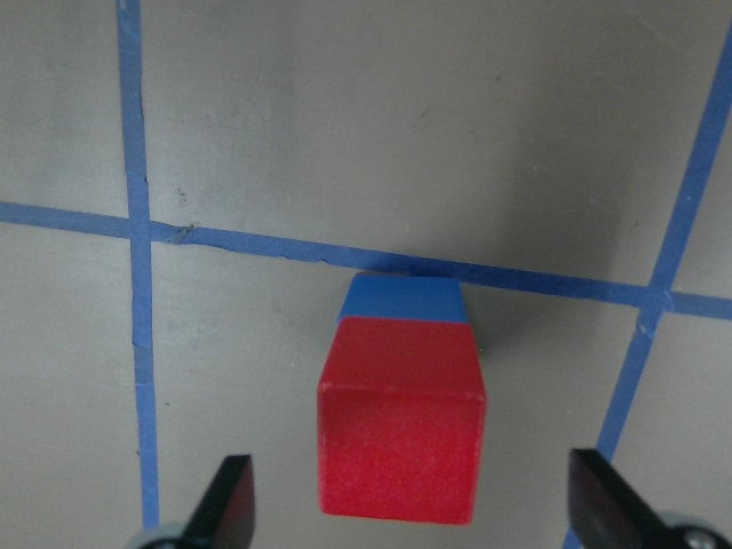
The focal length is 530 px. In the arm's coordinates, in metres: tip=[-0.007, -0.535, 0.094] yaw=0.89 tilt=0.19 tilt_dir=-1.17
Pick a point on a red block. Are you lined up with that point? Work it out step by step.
Red block: at (400, 388)
Where the gripper would land: (407, 465)
Error right in the image ≈ -0.002 m
Error up in the image ≈ 0.025 m
Image right, in the arm's axes = (cos(yaw), sin(yaw)) = (cos(0.89), sin(0.89)) = (0.629, 0.777)
Image up, in the arm's axes = (-sin(yaw), cos(yaw)) = (-0.777, 0.629)
Move = error right × image right + error up × image up = -0.002 × (0.629, 0.777) + 0.025 × (-0.777, 0.629) = (-0.021, 0.014) m
Goal = tip + move = (-0.007, -0.535) + (-0.021, 0.014) = (-0.028, -0.521) m
Length of the move = √((-0.021)² + 0.014²) = 0.025 m
Lined up (within 0.02 m)? 0.025 ≥ 0.02, so no
